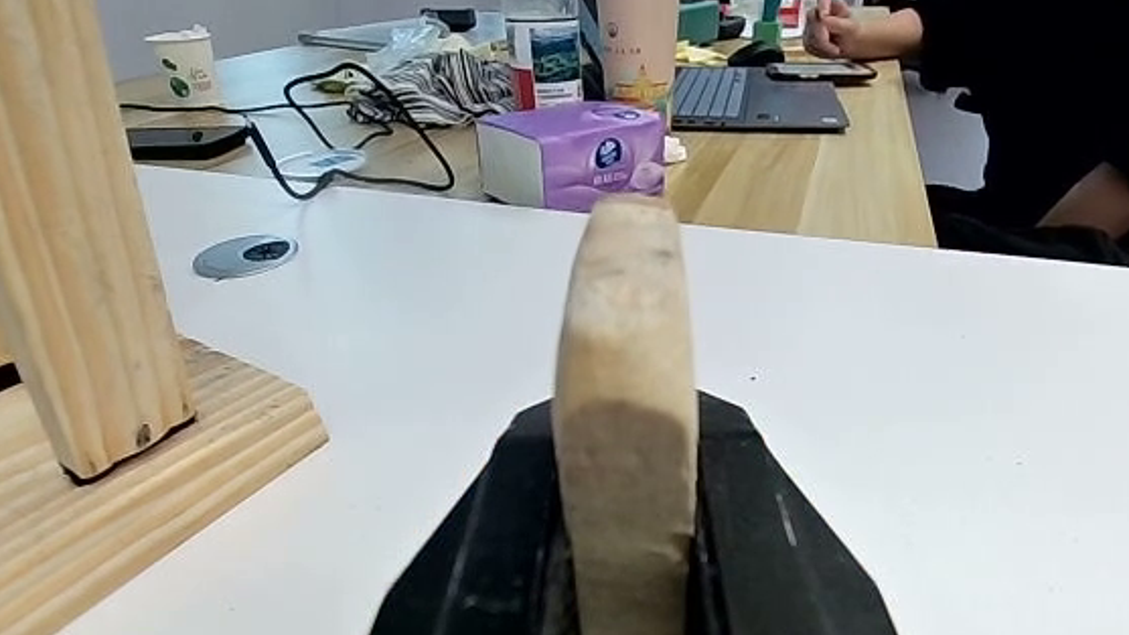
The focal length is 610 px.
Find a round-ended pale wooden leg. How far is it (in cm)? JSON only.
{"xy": [623, 388], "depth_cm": 5.7}
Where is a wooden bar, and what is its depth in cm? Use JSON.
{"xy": [51, 214], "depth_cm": 15.8}
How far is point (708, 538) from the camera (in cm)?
6.1
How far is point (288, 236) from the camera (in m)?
0.386
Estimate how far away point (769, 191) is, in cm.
49.7
